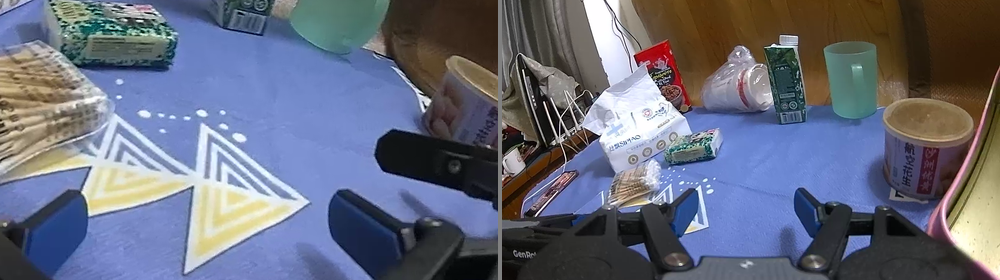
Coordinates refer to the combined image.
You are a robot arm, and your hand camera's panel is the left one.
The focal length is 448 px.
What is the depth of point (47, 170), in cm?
17.0
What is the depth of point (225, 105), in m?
0.255
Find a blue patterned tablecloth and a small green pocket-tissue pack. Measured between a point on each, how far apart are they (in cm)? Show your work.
Blue patterned tablecloth: pixel (233, 101), depth ~ 26.3 cm
Small green pocket-tissue pack: pixel (110, 32), depth ~ 24.2 cm
Gap in the image plane ~ 7.9 cm
Depth gap = 26.3 - 24.2 = 2.1 cm
Distance = sqrt(gap in the image plane**2 + depth gap**2) = sqrt(7.9**2 + 2.1**2) = 8.2 cm
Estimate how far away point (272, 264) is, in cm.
16.4
